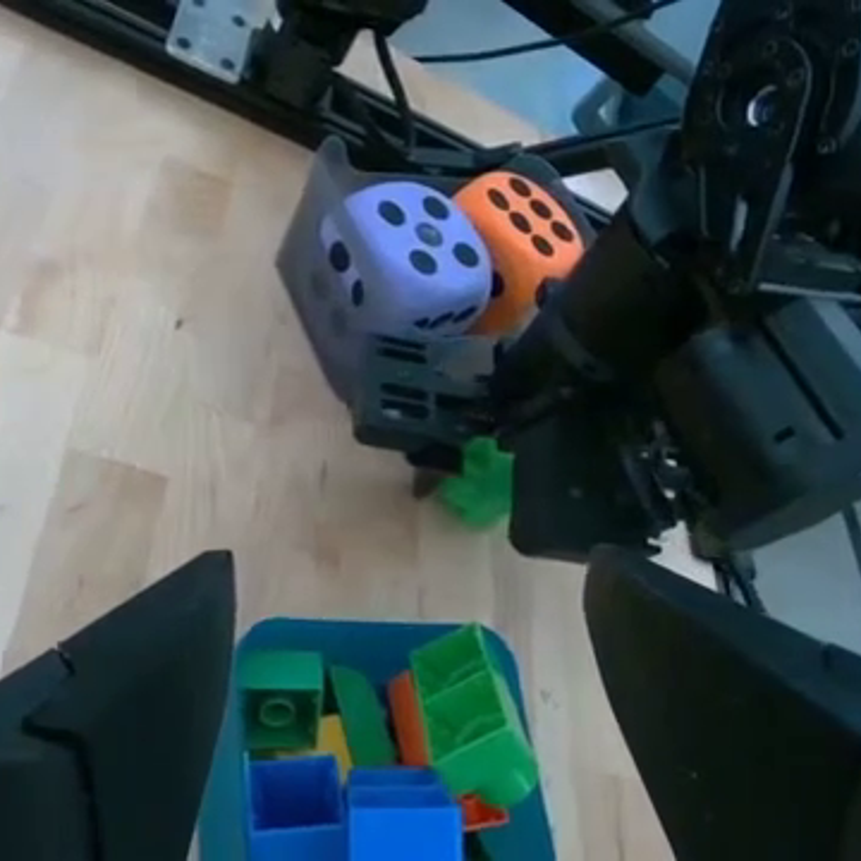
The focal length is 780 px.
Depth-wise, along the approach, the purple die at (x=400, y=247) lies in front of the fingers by 12 inches.
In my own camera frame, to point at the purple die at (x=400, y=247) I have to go up.
